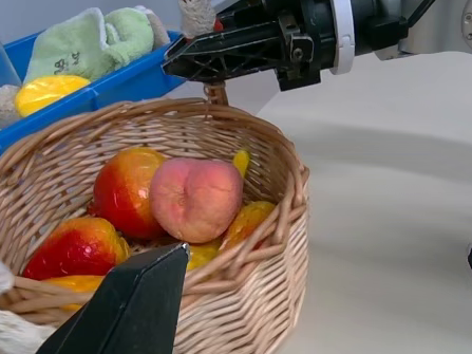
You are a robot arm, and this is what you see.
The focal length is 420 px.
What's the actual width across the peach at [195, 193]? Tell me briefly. The physical width of the peach at [195, 193] comes out to 6.0 cm.
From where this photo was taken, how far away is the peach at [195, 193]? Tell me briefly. The peach at [195, 193] sits 26.4 cm from the camera.
